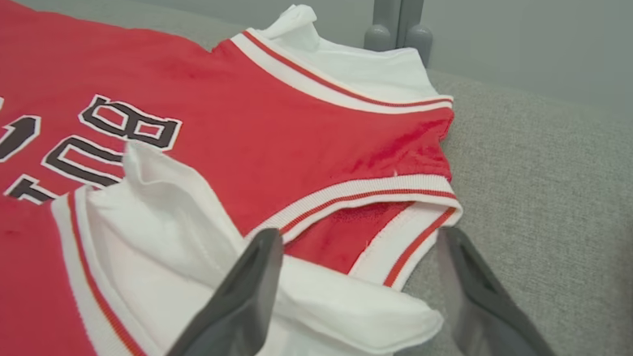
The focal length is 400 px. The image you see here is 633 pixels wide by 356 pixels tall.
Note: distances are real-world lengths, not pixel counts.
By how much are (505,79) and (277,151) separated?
1.599ft

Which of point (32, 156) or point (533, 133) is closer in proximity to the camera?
point (32, 156)

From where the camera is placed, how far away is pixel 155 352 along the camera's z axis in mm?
127

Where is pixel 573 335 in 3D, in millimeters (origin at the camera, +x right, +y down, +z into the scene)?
(99, 60, 142)

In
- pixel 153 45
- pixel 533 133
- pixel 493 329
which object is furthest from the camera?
pixel 153 45

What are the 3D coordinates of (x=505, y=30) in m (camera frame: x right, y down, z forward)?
(0.251, -0.197, 0.529)

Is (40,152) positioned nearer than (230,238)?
No

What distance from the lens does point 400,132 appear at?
210mm

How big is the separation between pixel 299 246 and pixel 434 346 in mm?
66

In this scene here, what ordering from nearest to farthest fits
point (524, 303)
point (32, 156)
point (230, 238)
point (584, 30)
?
point (230, 238) < point (524, 303) < point (32, 156) < point (584, 30)

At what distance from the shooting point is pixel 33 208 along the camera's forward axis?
0.170 metres

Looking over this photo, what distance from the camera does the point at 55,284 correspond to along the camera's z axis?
0.141 metres

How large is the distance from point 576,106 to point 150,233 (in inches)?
10.77

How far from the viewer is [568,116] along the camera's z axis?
25.2 centimetres

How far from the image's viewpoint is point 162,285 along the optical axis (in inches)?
5.54

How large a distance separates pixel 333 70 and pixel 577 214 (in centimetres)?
16.7

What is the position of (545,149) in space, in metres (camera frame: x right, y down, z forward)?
(0.131, -0.016, 0.222)

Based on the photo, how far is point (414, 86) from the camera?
10.13 inches

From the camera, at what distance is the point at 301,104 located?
233 mm

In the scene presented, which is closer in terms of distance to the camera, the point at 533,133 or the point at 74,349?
the point at 74,349

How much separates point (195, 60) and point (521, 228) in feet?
0.707

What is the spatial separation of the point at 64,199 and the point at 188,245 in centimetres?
5.8

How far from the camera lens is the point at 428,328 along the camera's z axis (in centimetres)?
12.8
